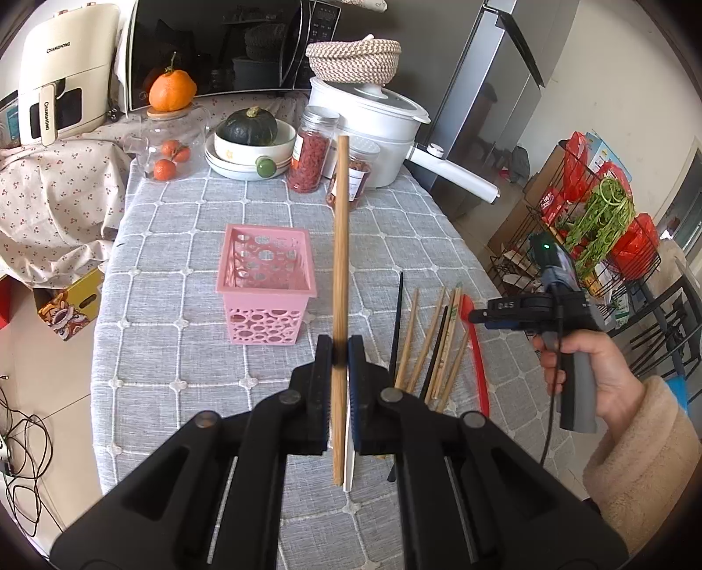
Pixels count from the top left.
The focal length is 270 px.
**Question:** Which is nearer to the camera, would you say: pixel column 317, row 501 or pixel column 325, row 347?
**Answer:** pixel column 325, row 347

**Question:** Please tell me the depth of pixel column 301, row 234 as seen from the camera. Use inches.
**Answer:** 9.6

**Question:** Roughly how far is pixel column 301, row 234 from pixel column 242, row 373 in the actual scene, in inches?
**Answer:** 5.7

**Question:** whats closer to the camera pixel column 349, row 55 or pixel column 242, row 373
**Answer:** pixel column 242, row 373

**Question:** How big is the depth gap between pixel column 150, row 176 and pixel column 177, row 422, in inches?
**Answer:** 7.1

